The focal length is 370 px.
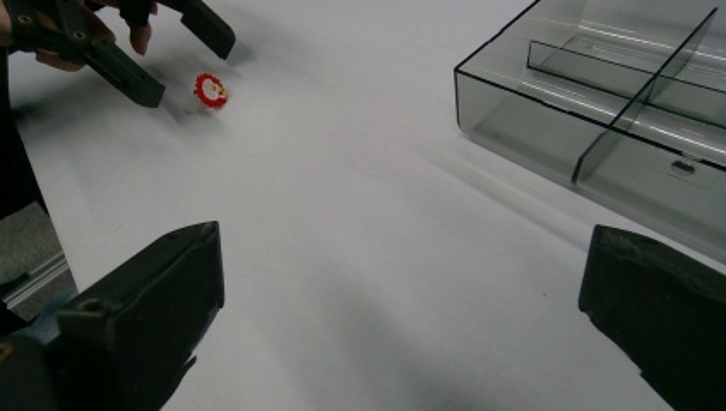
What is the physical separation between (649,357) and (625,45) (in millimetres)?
202

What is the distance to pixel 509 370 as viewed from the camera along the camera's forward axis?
13.1 centimetres

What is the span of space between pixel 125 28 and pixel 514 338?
463 millimetres

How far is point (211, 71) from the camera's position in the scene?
29.9cm

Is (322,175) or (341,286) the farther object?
(322,175)

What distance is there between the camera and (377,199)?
187mm

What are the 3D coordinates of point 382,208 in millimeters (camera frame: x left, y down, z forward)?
(-10, 1, 183)

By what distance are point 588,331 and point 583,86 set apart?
127mm

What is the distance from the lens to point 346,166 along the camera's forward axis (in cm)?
20.4

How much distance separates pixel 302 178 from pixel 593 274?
0.154 m

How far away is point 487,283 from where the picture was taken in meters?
0.150

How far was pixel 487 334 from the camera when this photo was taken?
14.0cm

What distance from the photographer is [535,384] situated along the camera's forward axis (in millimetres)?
127

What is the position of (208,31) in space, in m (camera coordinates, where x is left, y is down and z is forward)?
(0.114, -0.128, 0.274)

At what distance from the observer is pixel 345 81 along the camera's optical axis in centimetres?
24.8

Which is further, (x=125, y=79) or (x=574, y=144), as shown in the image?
(x=125, y=79)

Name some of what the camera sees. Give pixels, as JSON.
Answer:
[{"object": "box", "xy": [617, 110]}]
